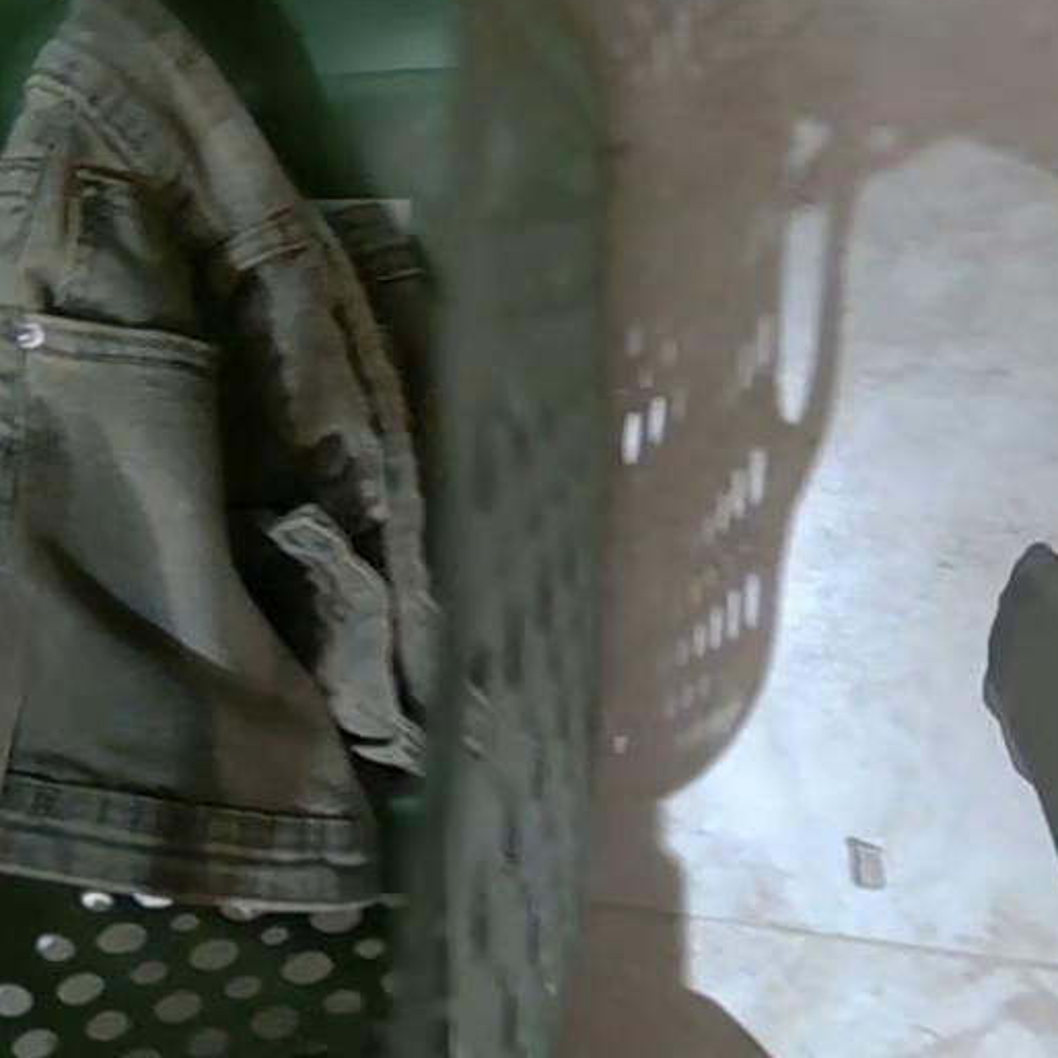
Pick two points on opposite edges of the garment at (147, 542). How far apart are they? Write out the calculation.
Physical size ≈ 25.5 cm
Opposite edges: (103, 887), (209, 60)
Size in pixels = sqrt((209 - 103)^2 + (887 - 60)^2) = 834 px
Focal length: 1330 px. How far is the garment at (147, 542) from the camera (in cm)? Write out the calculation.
Depth = focal length * physical size / size in pixels = 1330 * 25.5 / 834 = 40.7 cm
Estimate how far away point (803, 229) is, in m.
0.43
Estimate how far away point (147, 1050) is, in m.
0.45
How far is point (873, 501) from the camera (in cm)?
44.5
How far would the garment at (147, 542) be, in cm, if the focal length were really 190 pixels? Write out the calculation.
Depth = focal length * physical size / size in pixels = 190 * 25.5 / 834 = 5.8 cm
